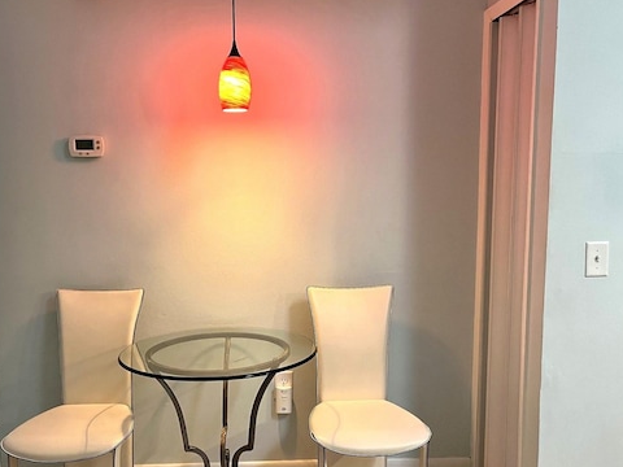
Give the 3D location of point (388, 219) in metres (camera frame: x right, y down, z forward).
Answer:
(0.34, -0.06, 2.65)

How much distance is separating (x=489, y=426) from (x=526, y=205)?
1.01 m

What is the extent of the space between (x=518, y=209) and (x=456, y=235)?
1.16 feet

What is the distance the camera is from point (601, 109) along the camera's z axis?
2070mm

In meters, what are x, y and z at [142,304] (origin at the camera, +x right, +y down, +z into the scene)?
(-0.75, 0.32, 2.58)

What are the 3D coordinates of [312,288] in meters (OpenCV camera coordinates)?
(0.00, 0.24, 2.55)

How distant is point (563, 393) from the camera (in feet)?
7.02

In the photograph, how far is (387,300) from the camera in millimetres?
2524

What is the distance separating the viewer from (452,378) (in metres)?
2.74

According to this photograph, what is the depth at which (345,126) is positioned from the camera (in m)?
2.60

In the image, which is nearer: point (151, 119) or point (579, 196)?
point (579, 196)

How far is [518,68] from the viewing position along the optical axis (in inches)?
95.7

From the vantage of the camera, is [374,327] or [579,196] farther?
[374,327]

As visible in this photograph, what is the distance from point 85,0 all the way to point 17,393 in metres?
1.75

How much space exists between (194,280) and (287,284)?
419mm

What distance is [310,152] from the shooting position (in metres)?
2.60

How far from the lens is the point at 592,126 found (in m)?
2.07

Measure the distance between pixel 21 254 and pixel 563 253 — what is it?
2198 mm

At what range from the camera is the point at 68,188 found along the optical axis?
2.52 meters

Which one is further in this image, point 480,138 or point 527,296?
point 480,138

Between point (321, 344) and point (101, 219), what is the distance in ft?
3.60
